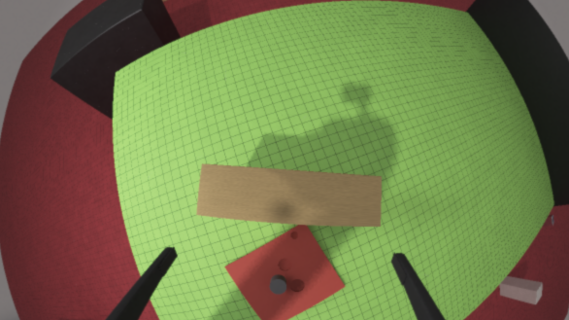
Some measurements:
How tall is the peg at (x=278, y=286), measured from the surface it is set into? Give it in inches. 1.1
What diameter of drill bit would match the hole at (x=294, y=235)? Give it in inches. 0.6
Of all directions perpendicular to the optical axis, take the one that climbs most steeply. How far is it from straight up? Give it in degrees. 77
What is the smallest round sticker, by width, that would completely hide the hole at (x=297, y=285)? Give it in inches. 1.1
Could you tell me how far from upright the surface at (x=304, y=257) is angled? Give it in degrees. 90
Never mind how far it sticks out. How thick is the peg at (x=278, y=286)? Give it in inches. 1.2
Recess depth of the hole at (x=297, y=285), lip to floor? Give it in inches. 0.2
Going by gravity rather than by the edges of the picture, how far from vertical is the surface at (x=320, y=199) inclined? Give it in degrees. 90
